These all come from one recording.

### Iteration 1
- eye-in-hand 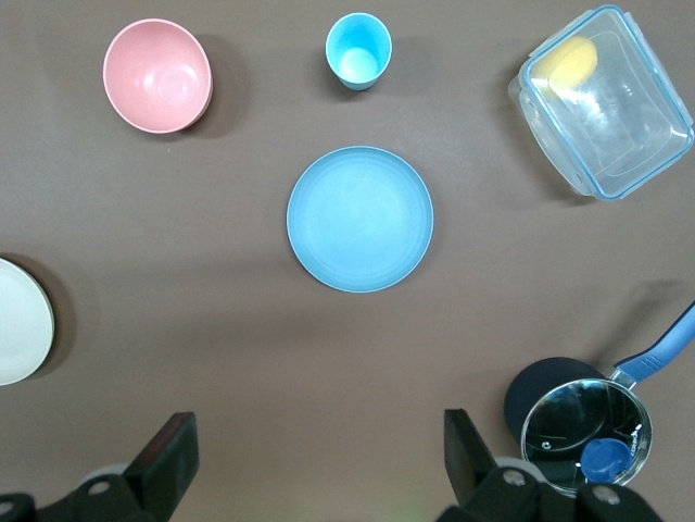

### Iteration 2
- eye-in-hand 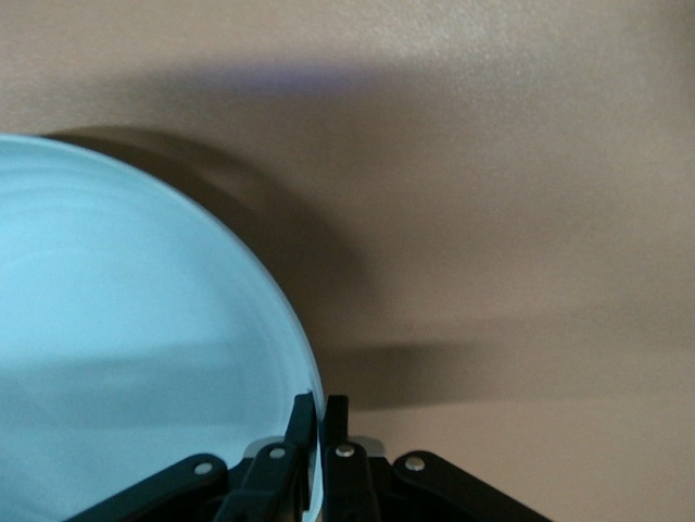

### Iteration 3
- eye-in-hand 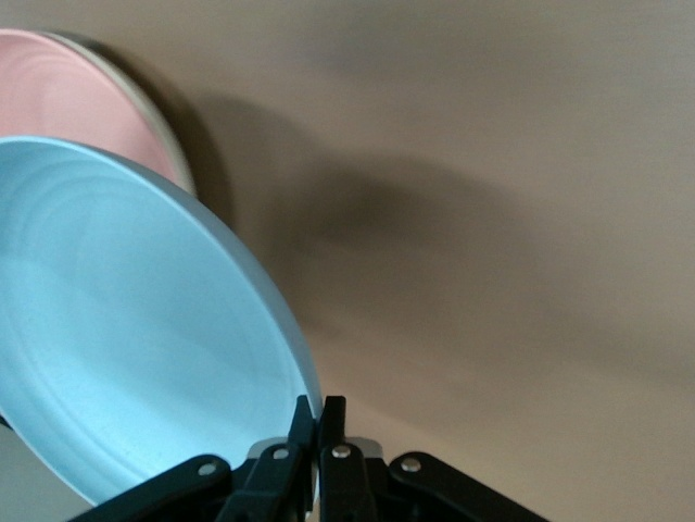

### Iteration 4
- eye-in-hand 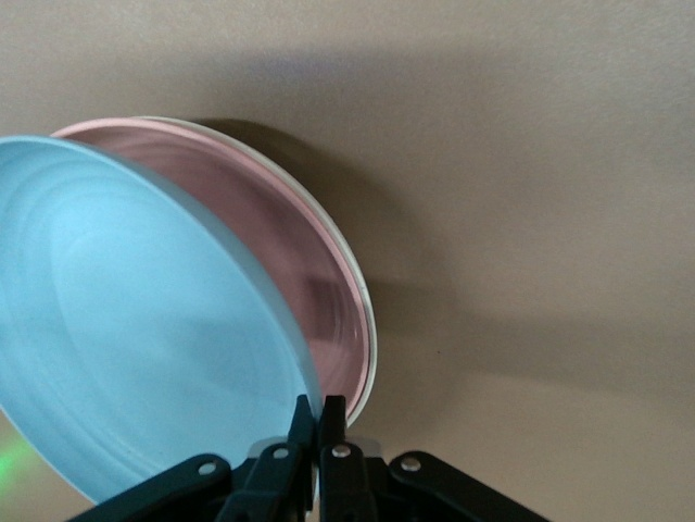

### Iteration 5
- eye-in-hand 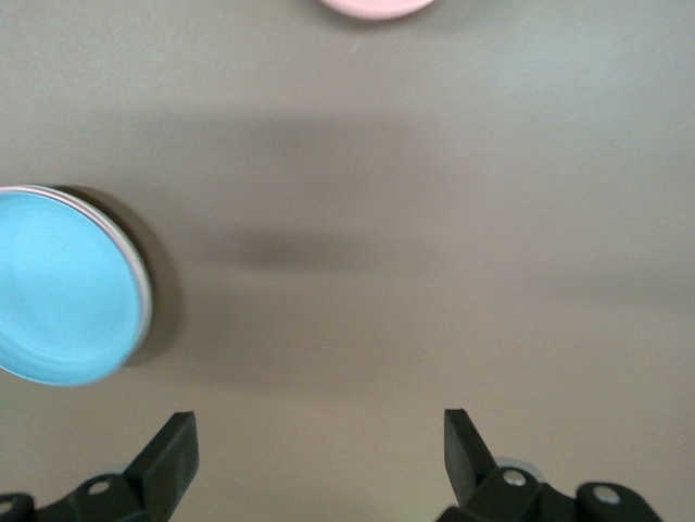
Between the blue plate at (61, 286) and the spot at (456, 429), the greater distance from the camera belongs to the blue plate at (61, 286).
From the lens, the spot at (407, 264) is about 385 mm away.
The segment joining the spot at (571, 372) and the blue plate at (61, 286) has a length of 515 mm.
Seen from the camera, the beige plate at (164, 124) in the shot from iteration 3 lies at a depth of 277 mm.
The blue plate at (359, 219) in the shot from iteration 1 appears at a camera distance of 593 mm.
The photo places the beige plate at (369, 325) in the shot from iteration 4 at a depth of 166 mm.
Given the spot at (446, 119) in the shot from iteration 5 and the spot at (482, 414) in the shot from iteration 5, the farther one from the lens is the spot at (482, 414) in the shot from iteration 5.
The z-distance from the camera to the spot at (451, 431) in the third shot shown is 315 mm.
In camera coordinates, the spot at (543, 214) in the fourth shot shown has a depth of 168 mm.
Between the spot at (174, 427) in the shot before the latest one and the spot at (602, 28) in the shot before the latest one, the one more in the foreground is the spot at (602, 28) in the shot before the latest one.
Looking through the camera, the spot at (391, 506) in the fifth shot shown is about 494 mm away.
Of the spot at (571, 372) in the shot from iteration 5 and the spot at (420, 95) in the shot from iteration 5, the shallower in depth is the spot at (420, 95) in the shot from iteration 5.
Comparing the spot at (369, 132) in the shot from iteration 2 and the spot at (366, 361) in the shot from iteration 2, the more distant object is the spot at (366, 361) in the shot from iteration 2.
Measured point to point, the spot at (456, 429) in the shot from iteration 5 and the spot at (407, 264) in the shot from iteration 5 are 259 mm apart.
